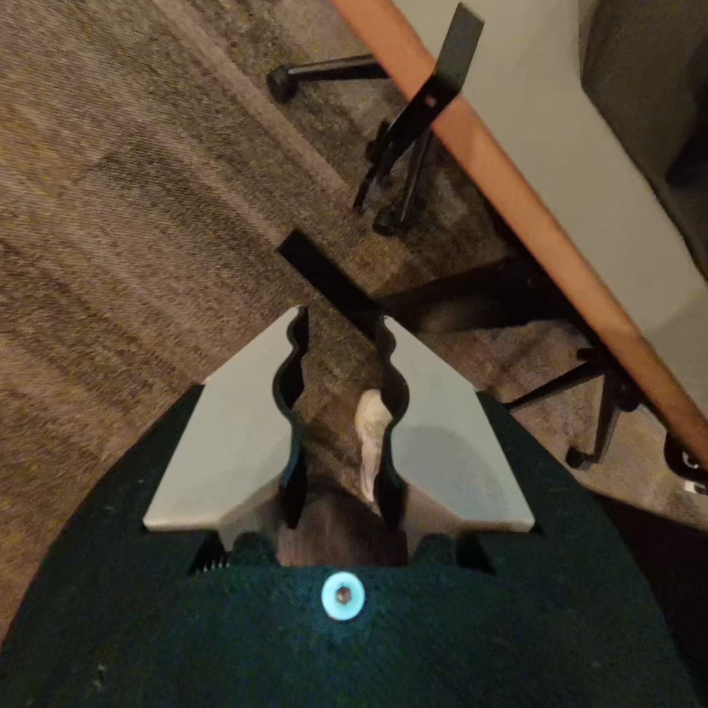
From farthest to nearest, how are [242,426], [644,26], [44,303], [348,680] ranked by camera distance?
[44,303], [644,26], [242,426], [348,680]

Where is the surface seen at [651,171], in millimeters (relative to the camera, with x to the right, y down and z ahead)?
(206, -127, 250)

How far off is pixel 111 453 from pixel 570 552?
88.3 cm

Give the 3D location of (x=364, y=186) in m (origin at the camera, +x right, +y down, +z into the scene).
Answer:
(0.009, -0.140, 0.298)

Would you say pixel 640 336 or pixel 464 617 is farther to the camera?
pixel 640 336

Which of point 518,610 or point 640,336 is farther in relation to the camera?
point 640,336

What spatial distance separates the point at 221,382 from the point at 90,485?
2.780 ft

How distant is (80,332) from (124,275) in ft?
0.465

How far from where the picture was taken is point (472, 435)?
8.2 centimetres

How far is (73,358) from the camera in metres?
0.709

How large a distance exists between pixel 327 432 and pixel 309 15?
3.339 ft

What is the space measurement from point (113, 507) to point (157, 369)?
793 mm

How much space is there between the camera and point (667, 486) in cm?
137.2

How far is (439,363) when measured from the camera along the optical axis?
0.346 feet

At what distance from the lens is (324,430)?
2.923ft

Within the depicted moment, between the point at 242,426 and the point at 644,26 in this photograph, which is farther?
the point at 644,26

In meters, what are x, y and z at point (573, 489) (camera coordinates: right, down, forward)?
(0.043, 0.026, 0.070)

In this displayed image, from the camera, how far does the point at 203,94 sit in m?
0.782

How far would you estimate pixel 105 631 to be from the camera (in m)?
0.048

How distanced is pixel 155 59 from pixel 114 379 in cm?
68.3

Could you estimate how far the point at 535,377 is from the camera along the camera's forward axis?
114.3 cm

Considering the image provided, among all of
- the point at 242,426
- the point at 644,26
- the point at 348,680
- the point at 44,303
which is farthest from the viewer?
the point at 44,303

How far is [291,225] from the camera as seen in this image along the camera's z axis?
0.854 m
